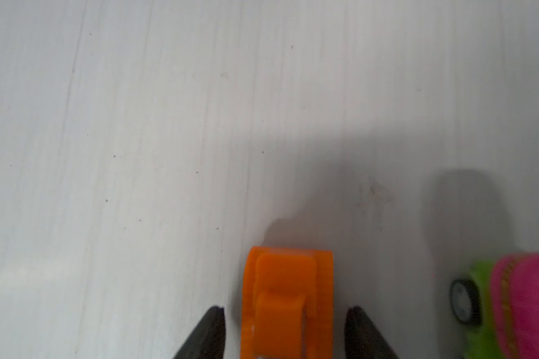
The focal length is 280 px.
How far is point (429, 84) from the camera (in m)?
0.107
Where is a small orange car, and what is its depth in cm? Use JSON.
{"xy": [288, 329], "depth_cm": 7.0}
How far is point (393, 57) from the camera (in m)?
0.111
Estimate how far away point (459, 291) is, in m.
0.090
